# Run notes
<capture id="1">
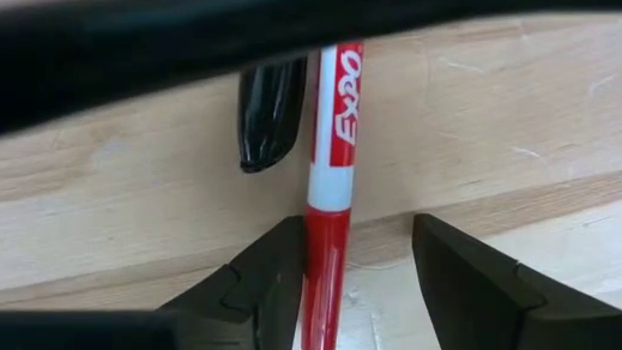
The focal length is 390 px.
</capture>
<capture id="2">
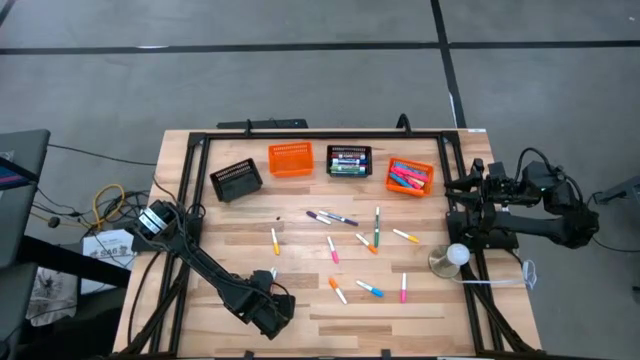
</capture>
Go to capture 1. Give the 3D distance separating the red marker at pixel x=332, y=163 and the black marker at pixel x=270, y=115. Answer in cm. 1.7 centimetres.
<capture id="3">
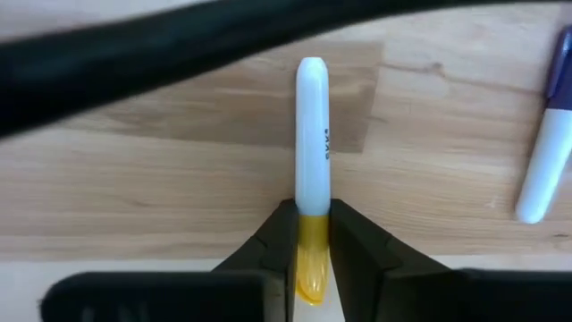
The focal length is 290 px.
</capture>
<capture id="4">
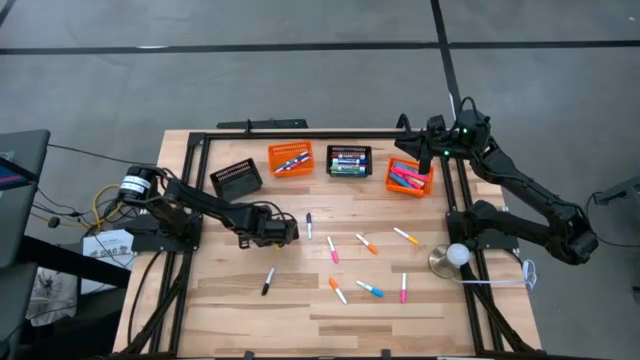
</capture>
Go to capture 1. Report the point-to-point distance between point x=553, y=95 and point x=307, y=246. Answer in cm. 7.2 centimetres.
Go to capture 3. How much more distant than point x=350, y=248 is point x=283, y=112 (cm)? 2.1 centimetres.
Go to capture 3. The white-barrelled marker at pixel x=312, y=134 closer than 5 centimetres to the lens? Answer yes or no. No.
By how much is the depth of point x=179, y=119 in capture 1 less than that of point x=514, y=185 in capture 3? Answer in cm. 4.0 centimetres.
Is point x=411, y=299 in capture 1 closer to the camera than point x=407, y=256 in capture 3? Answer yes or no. No.
